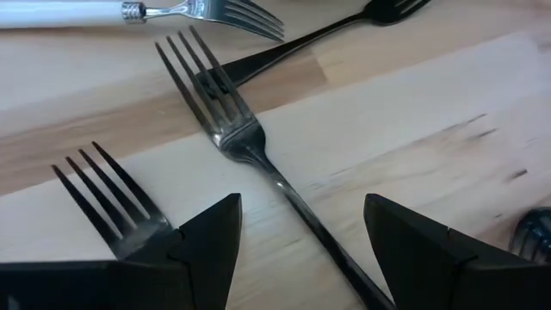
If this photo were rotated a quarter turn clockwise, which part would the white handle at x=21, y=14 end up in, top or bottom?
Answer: top
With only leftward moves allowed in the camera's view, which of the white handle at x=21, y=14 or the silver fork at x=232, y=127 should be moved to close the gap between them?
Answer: the silver fork
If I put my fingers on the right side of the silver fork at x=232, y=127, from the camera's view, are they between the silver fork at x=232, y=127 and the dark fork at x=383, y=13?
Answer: yes
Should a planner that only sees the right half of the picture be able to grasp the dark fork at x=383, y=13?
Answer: yes
